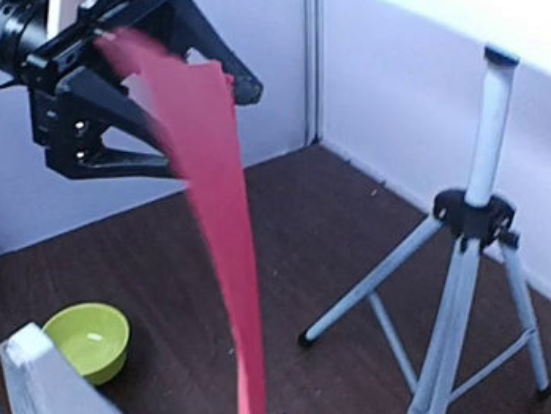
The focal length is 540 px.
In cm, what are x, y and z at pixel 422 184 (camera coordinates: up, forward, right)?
(4.0, 89.9, 25.2)

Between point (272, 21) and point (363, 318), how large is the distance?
573 mm

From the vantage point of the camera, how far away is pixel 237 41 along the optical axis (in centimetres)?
93.5

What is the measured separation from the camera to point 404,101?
0.875 m

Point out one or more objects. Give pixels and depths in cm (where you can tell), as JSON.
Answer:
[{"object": "red sheet", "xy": [217, 206]}, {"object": "tripod legs", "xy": [461, 316], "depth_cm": 36.7}]

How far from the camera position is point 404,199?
0.902 m

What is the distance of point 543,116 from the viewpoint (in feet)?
2.147

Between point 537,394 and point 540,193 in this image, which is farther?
point 540,193

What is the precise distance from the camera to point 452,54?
0.754 m

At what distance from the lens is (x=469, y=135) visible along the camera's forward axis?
77.8 cm

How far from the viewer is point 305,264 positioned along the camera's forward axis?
0.768 metres

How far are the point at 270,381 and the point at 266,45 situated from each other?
0.630 m

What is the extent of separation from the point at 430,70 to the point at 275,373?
0.513m

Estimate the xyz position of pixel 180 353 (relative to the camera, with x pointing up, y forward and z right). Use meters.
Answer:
(-0.179, 0.631, -0.114)

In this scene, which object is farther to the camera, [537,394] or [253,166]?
[253,166]

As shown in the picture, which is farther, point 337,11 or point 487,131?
point 337,11

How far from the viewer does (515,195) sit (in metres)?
0.738

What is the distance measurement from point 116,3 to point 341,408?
470mm
